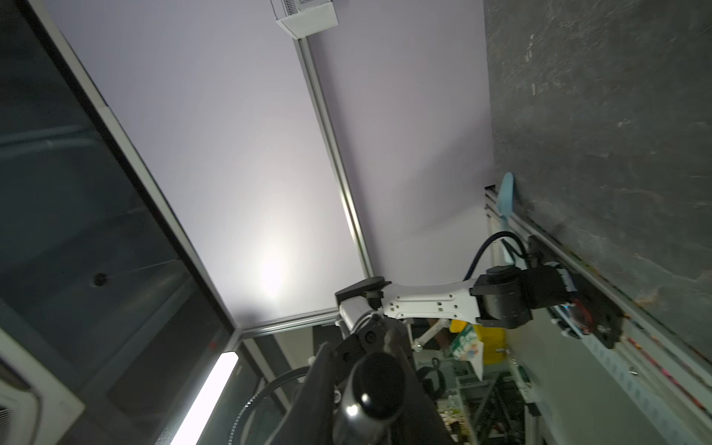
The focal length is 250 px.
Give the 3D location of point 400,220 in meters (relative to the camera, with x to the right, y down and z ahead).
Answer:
(0.118, 0.017, 0.739)

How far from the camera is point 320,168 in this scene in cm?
68.1

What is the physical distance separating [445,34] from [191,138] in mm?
678

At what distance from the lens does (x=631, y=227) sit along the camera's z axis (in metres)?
0.28

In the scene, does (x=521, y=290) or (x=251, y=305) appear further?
(x=251, y=305)

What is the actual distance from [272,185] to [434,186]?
1.495 ft

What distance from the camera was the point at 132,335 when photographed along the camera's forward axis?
2.02 meters

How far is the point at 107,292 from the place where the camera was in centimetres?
191.8

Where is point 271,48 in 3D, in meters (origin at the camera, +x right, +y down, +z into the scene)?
(-0.207, -0.359, 0.577)

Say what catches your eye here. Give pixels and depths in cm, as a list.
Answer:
- black pen cap (379,379): 6.4 cm

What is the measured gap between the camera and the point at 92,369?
1.75 metres

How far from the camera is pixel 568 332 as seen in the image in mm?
446

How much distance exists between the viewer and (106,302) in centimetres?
190.6

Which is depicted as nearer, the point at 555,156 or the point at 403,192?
the point at 555,156

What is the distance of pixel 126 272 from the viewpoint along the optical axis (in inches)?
81.02

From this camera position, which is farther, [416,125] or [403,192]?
[403,192]

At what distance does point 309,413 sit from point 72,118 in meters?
2.67

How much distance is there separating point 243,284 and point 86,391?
1.93 metres
